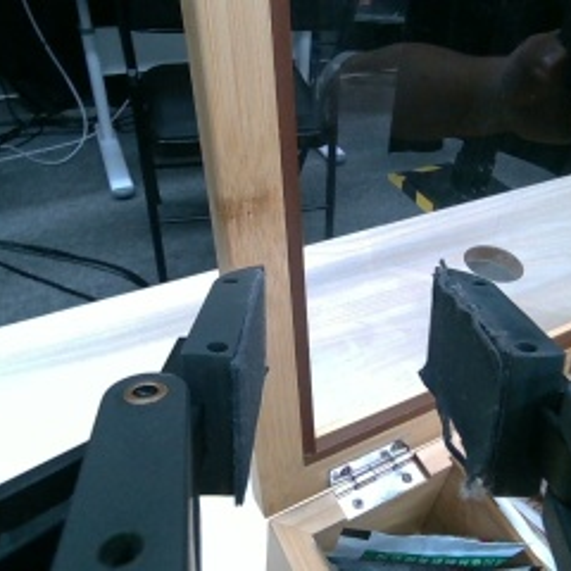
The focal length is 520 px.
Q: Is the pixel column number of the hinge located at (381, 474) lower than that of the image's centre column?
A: no
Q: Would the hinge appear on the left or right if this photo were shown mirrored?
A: left
